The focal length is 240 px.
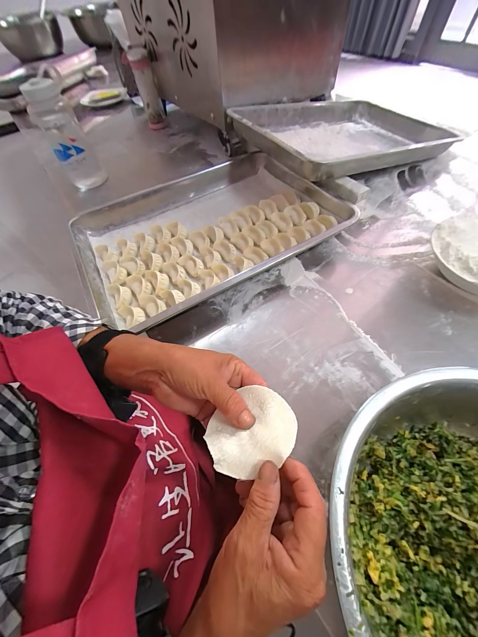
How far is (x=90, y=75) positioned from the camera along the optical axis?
1095 mm

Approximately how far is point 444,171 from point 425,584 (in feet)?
2.594

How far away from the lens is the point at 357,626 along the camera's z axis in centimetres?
16.1

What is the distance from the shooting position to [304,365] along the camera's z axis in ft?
1.134

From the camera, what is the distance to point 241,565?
15.1 cm

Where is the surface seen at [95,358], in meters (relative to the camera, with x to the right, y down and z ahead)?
(-0.139, 0.039, 0.235)

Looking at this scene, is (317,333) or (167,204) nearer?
(317,333)

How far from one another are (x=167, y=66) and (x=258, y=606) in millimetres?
987

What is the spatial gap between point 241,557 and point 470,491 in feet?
0.732

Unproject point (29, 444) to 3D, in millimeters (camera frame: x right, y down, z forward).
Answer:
(-170, 103, 197)

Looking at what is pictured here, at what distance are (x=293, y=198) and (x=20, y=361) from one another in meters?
0.525

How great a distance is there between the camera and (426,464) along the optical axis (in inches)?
9.88

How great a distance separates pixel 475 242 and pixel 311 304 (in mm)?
275

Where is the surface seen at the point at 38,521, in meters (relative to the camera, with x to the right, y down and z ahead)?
(-0.121, 0.123, 0.146)

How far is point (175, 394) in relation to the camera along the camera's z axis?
0.737 ft

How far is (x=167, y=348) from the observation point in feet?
0.751

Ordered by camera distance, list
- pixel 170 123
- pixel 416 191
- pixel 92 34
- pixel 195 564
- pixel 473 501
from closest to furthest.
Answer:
pixel 473 501, pixel 195 564, pixel 416 191, pixel 170 123, pixel 92 34

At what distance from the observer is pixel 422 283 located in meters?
0.405

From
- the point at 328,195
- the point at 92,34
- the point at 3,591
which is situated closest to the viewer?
the point at 3,591

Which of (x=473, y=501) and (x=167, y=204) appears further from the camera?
(x=167, y=204)

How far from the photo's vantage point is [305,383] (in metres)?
0.332

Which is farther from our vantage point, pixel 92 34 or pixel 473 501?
pixel 92 34

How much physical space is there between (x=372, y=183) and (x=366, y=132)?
0.844 feet
